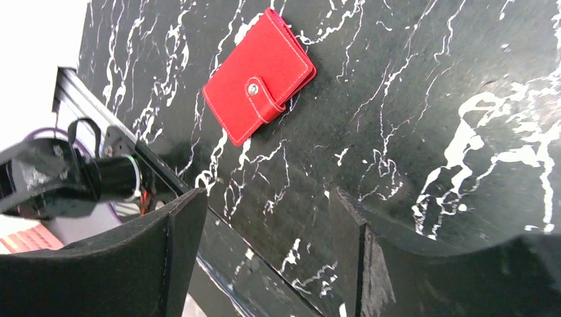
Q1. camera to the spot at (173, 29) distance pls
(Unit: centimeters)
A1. 34.5 cm

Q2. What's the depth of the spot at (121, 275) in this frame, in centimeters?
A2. 6.9 cm

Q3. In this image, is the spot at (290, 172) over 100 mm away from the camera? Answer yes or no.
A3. Yes

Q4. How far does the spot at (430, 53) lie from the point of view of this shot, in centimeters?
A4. 19.4 cm

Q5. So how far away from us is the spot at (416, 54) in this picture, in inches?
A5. 7.8 in

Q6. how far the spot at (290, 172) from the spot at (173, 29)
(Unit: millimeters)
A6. 234 mm

